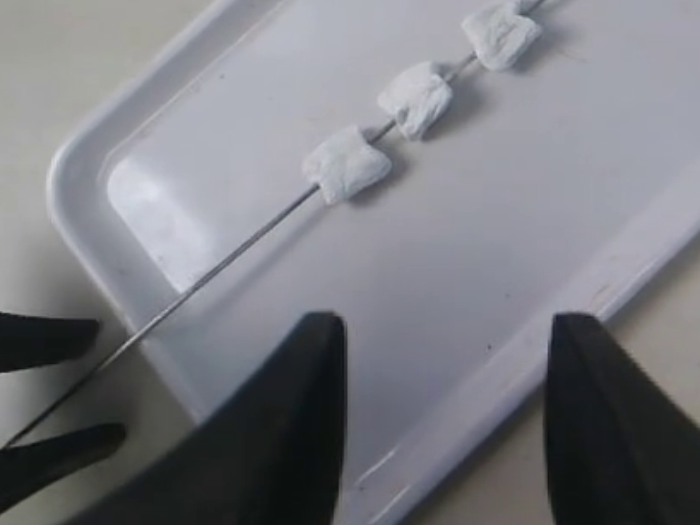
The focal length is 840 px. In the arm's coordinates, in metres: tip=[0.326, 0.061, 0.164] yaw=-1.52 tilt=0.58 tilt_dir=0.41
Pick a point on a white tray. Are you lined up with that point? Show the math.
White tray: at (682, 64)
Going straight down, the gripper lands at: (556, 334)
Offset right in the image ~ 0.047 m
Offset up in the image ~ 0.097 m
Image right, in the arm's axes = (cos(yaw), sin(yaw)) = (cos(-1.52), sin(-1.52)) = (0.051, -0.999)
Image up, in the arm's axes = (-sin(yaw), cos(yaw)) = (0.999, 0.051)
Move = offset right * image right + offset up * image up = 0.047 * (0.051, -0.999) + 0.097 * (0.999, 0.051) = (0.099, -0.042) m
New position = tip + move = (0.326, 0.061) + (0.099, -0.042) = (0.425, 0.019) m
Length of the move = sqrt(0.099**2 + (-0.042)**2) = 0.108 m
Lined up (within 0.02 m)? 0.108 >= 0.02, so no
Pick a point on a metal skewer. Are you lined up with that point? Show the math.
Metal skewer: at (461, 65)
Going straight down, the gripper lands at: (556, 334)
Offset right in the image ~ -0.035 m
Offset up in the image ~ 0.100 m
Image right, in the arm's axes = (cos(yaw), sin(yaw)) = (cos(-1.52), sin(-1.52)) = (0.051, -0.999)
Image up, in the arm's axes = (-sin(yaw), cos(yaw)) = (0.999, 0.051)
Move = offset right * image right + offset up * image up = -0.035 * (0.051, -0.999) + 0.100 * (0.999, 0.051) = (0.098, 0.040) m
New position = tip + move = (0.326, 0.061) + (0.098, 0.040) = (0.424, 0.101) m
Length of the move = sqrt(0.098**2 + 0.040**2) = 0.106 m
Lined up (within 0.02 m)? 0.106 >= 0.02, so no
